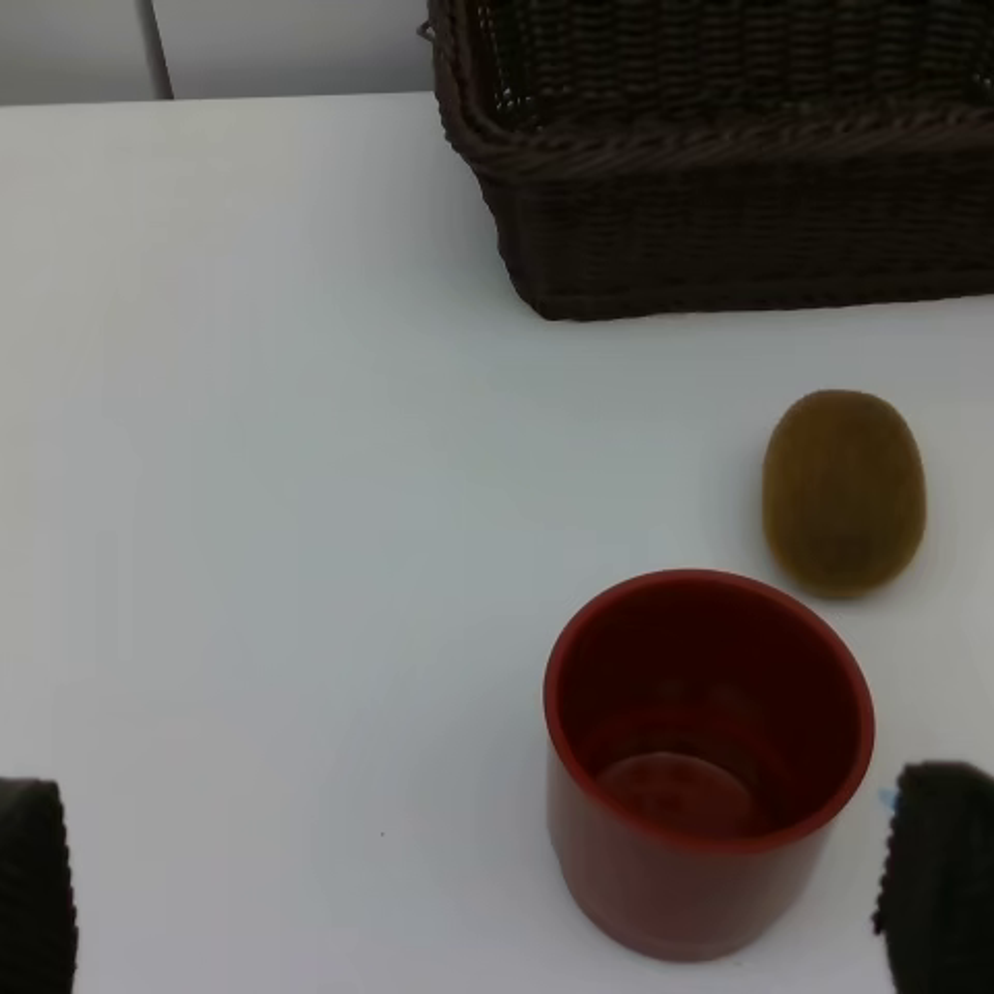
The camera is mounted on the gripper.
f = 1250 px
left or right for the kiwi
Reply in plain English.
Compared with the jaws, the kiwi is off to the right.
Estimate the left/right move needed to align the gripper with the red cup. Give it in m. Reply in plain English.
To be in line with the red cup, the fingertips should slide 0.083 meters to the right.
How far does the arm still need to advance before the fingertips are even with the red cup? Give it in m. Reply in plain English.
Measured along the approach axis, the fingertips are short of the red cup by 0.232 meters.
